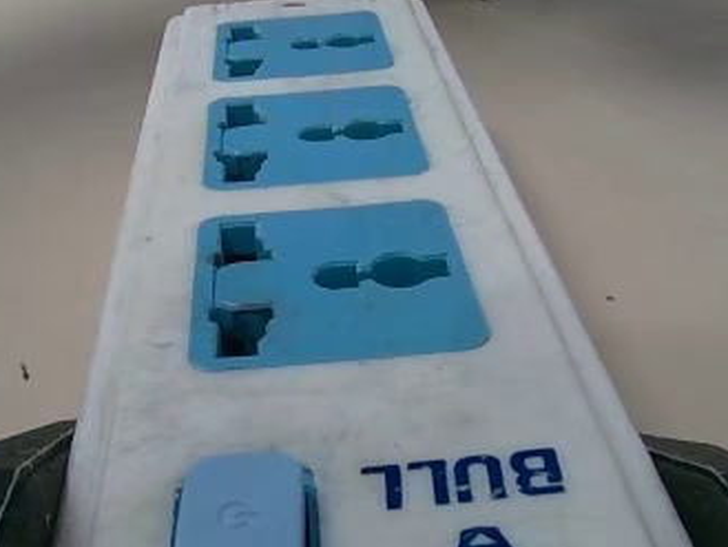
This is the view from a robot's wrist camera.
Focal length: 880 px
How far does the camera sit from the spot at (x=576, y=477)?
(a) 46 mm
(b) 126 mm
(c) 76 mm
(c) 76 mm
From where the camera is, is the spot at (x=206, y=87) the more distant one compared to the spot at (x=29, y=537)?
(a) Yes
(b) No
(a) Yes
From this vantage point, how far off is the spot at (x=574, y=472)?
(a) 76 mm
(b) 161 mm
(a) 76 mm
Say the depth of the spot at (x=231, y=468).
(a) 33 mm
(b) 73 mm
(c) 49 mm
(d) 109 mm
(b) 73 mm
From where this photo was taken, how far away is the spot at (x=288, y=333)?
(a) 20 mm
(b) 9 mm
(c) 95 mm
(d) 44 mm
(c) 95 mm
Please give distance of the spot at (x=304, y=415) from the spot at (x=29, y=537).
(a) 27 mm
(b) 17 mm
(a) 27 mm
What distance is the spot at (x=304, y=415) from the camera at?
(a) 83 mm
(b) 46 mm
(a) 83 mm
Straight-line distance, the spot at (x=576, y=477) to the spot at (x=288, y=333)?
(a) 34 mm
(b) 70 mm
(a) 34 mm
